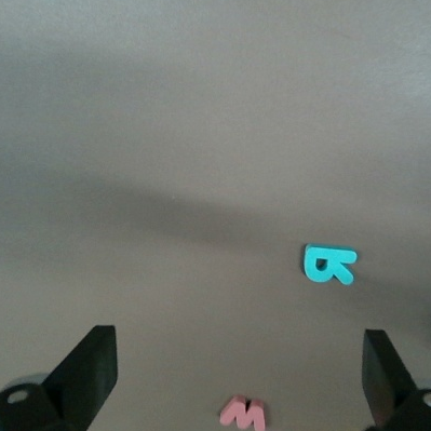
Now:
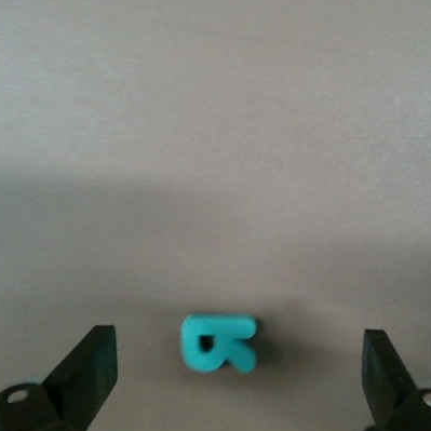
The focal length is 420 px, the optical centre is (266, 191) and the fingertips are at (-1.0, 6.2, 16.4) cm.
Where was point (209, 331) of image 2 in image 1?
[324, 255]
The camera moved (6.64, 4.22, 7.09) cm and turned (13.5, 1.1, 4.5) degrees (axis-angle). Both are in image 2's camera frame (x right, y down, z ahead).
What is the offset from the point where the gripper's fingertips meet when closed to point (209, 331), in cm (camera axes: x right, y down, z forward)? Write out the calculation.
Same point in image 1: (324, 255)
Lens distortion: small
Without the rotation = (324, 255) rotated by (-13.5, -1.1, -4.5) degrees = (329, 357)
Parallax in x = 329 − 209 = 120 px
Pixels from centre = 329 − 266 = 63 px
Depth = (focal length × move right − pixels from centre × move ahead) / parallax = (420 × 6.64 − 63 × 7.09) / 120 = (2788.8 − 446.67) / 120 = 2342.13 / 120 = 19.5 cm
Right of the camera = (x − centre x) × depth / focal length = (209 − 266) × 19.5 / 420 = -2.6 cm
Down from the camera = (y − centre y) × depth / focal length = (331 − 191) × 19.5 / 420 = 6.5 cm
Offset = (right, down, depth) − fingertips = (-2.6, 6.5, 19.5) − (-1.0, 6.2, 16.4) = (-1.6, 0.3, 3.1) cm
Is that point where the fingertips would close? no
